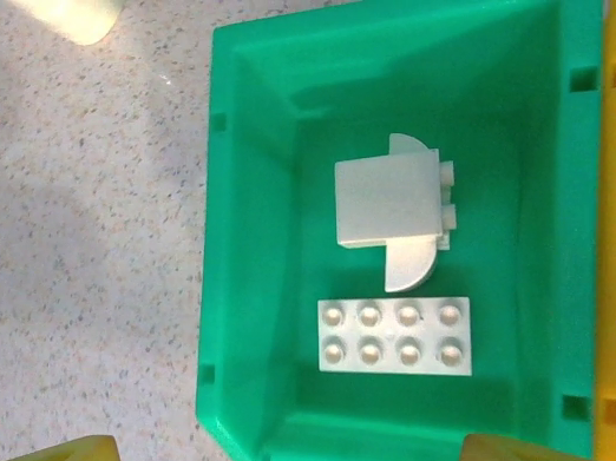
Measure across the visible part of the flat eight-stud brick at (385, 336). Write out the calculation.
Actual size ≈ 6.3 cm
Edge pixels: (319, 336), (470, 336)
Size in pixels = 470 − 319 = 151 px
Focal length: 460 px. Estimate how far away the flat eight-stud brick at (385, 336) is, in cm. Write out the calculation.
Distance from the camera = focal length × actual size / size in pixels = 460 × 6.3 / 151 = 19.2 cm
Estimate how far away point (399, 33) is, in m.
0.147
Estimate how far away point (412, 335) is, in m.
0.192
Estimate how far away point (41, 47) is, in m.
0.302
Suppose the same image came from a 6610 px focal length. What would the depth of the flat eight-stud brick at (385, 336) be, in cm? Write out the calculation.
Distance from the camera = focal length × actual size / size in pixels = 6610 × 6.3 / 151 = 275.8 cm
